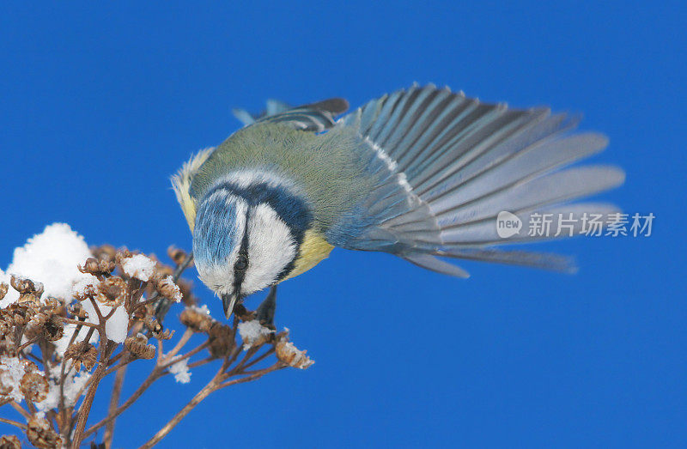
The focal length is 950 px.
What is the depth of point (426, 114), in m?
0.22
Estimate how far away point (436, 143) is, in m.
0.22
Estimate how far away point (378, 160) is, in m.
0.22
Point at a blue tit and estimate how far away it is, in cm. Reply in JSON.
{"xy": [382, 185], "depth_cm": 21.9}
